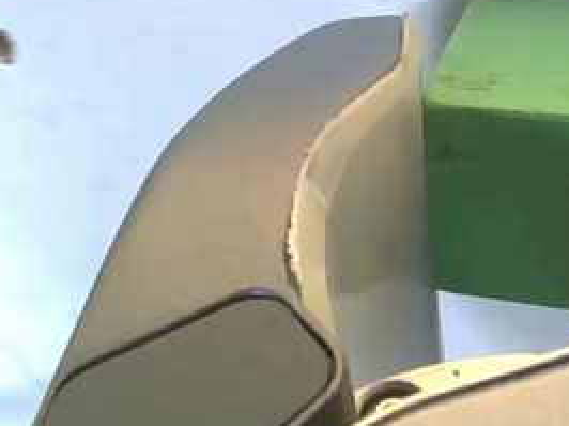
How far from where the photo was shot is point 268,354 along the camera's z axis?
7.3 cm

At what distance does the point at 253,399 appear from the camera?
70 millimetres

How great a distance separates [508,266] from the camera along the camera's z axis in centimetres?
12.6

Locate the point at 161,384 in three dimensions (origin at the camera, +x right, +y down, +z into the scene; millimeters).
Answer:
(-10, 14, 73)

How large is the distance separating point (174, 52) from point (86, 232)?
77mm

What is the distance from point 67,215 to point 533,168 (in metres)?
0.165

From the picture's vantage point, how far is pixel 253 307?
0.077 m

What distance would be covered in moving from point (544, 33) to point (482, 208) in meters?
0.032

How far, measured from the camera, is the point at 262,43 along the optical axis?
0.594 ft

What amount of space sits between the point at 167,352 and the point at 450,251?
64 mm

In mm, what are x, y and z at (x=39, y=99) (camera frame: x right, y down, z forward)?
(-62, -29, 223)

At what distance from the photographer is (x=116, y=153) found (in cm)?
22.4

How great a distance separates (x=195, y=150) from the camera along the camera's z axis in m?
0.097

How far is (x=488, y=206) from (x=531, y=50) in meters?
0.026

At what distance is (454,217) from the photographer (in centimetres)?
12.5

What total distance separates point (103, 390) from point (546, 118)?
0.067 metres

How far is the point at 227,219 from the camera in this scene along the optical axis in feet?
0.283

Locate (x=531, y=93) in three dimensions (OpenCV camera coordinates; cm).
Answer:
(3.5, -1.7, 11.3)
